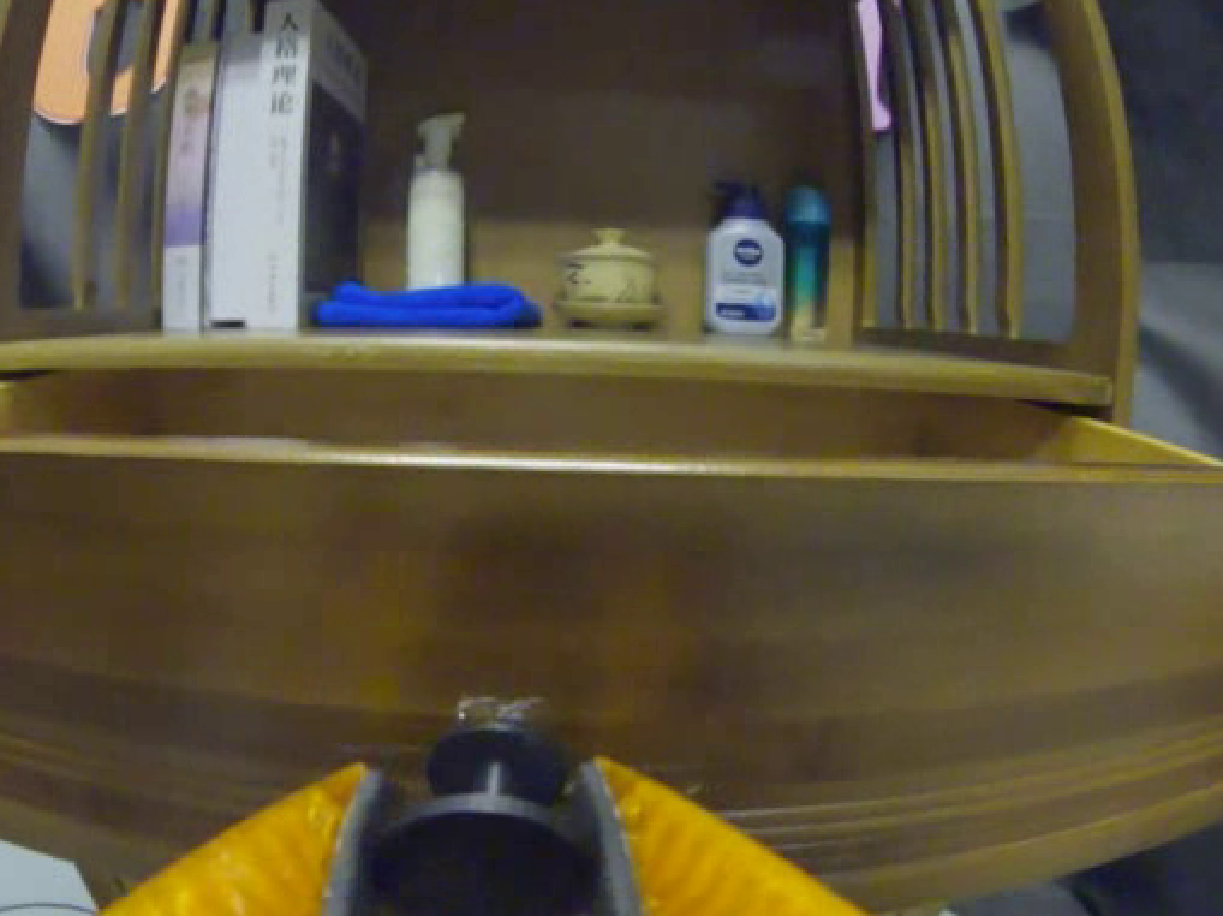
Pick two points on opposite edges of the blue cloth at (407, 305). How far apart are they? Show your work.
Actual size ≈ 13.8 cm
Opposite edges: (320, 304), (534, 307)
Size in the image = √((534 - 320)² + (307 - 304)²) = 214 px
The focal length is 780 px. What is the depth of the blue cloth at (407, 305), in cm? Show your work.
Depth = focal length · actual size / size in the image = 780 · 13.8 / 214 = 50.3 cm
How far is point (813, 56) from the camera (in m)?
0.534
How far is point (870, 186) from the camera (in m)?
0.531
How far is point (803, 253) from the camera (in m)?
0.567
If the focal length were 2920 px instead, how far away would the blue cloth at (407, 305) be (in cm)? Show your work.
Depth = focal length · actual size / size in the image = 2920 · 13.8 / 214 = 188.3 cm
